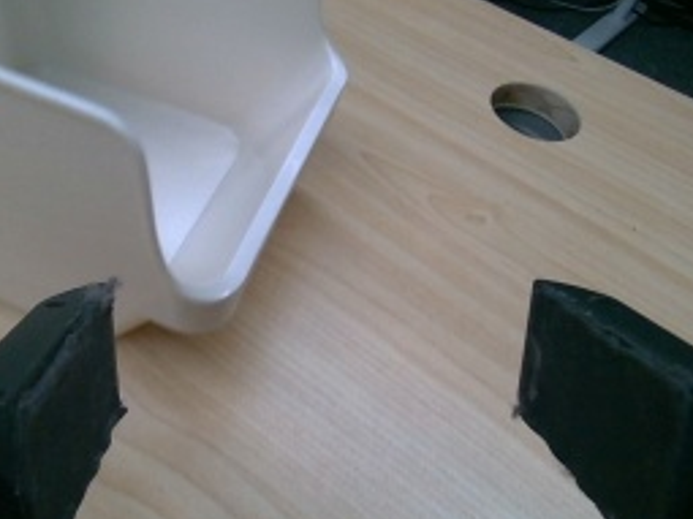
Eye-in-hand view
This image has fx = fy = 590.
* **depth reading for the spot at pixel [612, 177]:** 32 cm
* **camera depth of the spot at pixel [52, 495]:** 7 cm
* **greater camera distance (the spot at pixel [389, 387], the spot at pixel [52, 313]):** the spot at pixel [389, 387]
* **the spot at pixel [33, 517] range from camera:** 6 cm
* **the spot at pixel [278, 25] depth:** 24 cm
* **depth to the spot at pixel [243, 104]:** 28 cm
